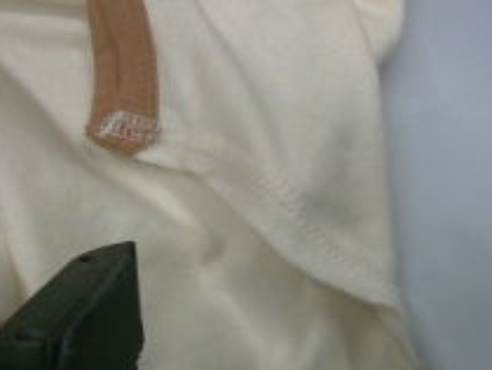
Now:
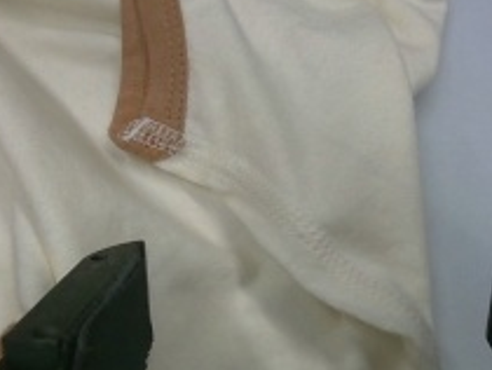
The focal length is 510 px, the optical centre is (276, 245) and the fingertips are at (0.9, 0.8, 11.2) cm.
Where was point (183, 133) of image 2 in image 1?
[158, 120]
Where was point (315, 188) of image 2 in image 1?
[292, 158]
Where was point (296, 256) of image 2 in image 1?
[277, 227]
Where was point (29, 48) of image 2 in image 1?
out of view
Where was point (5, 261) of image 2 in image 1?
out of view
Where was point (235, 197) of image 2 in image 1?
[214, 176]
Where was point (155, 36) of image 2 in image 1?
[121, 28]
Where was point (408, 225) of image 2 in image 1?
[377, 200]
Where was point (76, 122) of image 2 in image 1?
[38, 105]
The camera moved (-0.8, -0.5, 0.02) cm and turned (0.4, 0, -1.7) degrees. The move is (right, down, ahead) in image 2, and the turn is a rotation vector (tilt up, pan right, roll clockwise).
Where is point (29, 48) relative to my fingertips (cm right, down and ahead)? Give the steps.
Match in image 1: out of view, so can't triangulate
Depth by eye ≈ 14.8 cm
Right of the camera = (x − centre x) × depth ÷ focal length = (29 − 276) × 14.8 ÷ 510 = -7.2 cm
Down from the camera = (y − centre y) × depth ÷ focal length = (48 − 245) × 14.8 ÷ 510 = -5.7 cm
Offset = (right, down, depth) − fingertips = (-7.2, -5.7, 14.8) − (0.9, 0.8, 11.2) = (-8.1, -6.5, 3.6) cm
If I closed now, would that point be between the fingertips? no
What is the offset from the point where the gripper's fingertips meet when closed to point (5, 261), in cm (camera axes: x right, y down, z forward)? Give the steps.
Match in image 1: out of view, so can't triangulate
Depth by eye ≈ 11.0 cm
Right of the camera = (x − centre x) × depth ÷ focal length = (5 − 276) × 11.0 ÷ 510 = -5.8 cm
Down from the camera = (y − centre y) × depth ÷ focal length = (261 − 245) × 11.0 ÷ 510 = 0.3 cm
Offset = (right, down, depth) − fingertips = (-5.8, 0.3, 11.0) − (0.9, 0.8, 11.2) = (-6.7, -0.5, -0.2) cm
If I closed now, would that point be between the fingertips? no
